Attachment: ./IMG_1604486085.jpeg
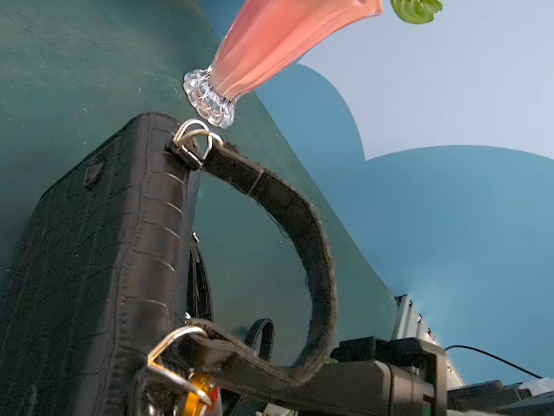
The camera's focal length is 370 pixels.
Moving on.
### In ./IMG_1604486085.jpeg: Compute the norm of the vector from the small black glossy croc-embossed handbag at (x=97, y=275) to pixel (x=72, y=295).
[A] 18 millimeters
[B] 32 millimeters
A

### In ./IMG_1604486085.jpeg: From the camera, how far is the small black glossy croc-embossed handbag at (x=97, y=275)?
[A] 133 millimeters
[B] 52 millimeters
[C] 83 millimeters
A

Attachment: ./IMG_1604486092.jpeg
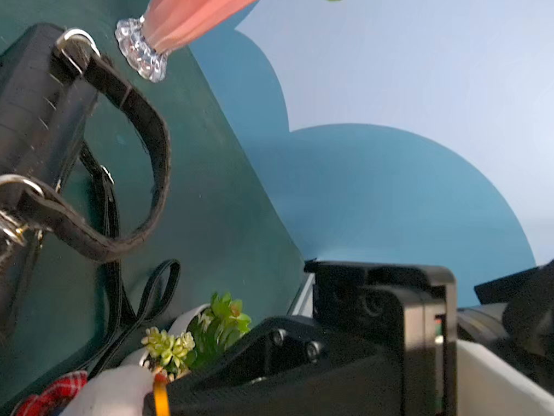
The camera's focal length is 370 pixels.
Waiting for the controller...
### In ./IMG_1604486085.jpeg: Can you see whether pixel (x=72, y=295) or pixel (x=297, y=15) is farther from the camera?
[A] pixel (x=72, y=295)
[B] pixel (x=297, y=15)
B

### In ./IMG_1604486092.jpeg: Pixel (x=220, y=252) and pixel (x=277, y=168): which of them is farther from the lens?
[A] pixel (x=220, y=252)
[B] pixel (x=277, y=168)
B

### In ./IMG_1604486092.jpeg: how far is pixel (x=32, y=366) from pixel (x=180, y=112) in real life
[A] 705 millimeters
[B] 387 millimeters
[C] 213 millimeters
B

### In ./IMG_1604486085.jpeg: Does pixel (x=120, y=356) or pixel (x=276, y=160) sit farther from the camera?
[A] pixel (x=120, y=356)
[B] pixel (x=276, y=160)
B

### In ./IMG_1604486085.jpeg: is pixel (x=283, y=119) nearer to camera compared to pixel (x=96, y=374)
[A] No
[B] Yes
A

